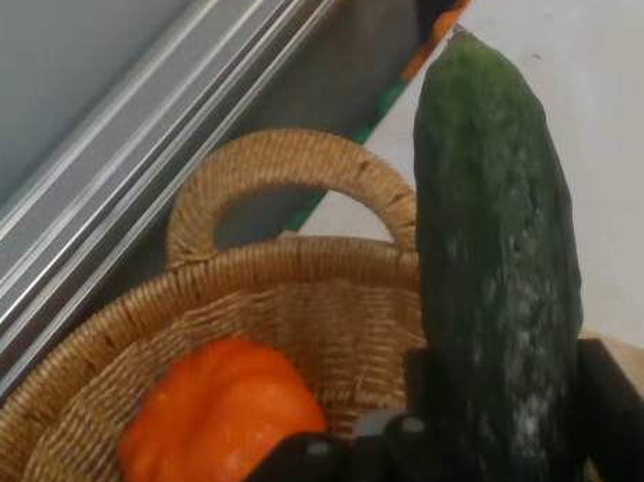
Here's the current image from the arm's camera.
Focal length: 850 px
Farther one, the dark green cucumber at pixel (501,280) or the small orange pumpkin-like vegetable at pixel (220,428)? The small orange pumpkin-like vegetable
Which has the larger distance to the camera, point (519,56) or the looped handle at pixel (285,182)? Point (519,56)
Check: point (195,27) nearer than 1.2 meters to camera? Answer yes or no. Yes
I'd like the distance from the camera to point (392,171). 0.329 meters
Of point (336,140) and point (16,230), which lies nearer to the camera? Point (336,140)
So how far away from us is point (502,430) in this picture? 0.155 meters
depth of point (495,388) 0.157 meters
